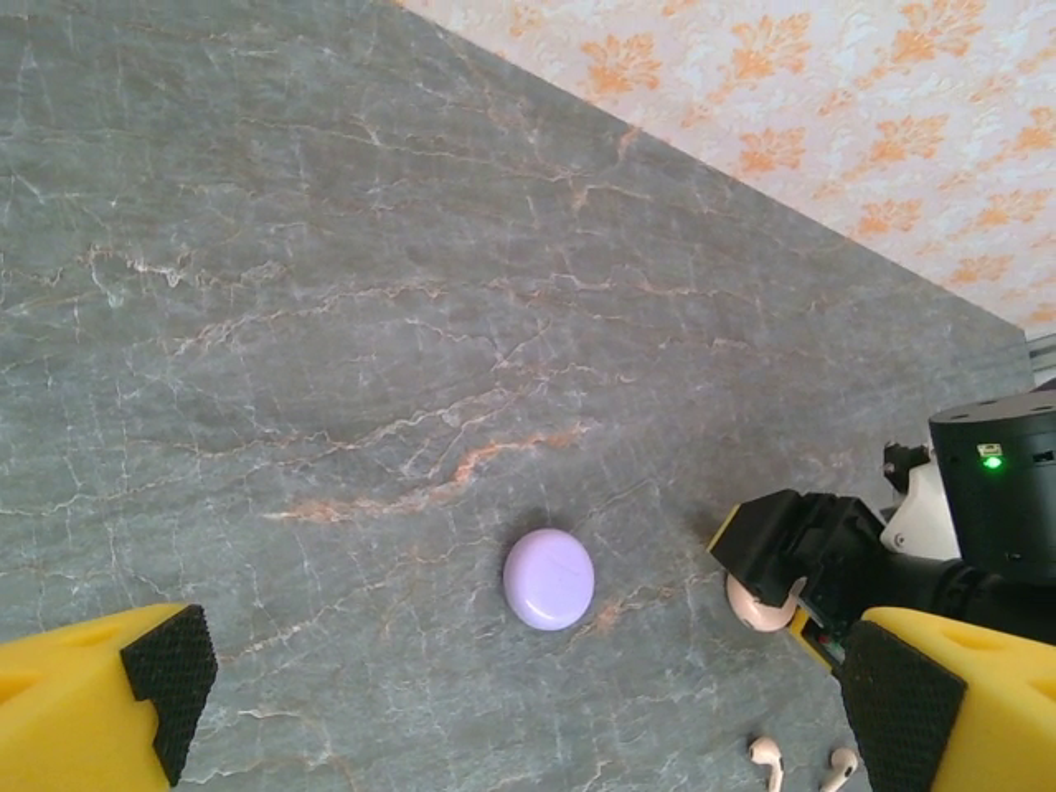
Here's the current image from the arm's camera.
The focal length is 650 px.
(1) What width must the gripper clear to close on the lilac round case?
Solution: Just about 1.8 inches.
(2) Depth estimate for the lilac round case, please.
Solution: About 12.5 inches.
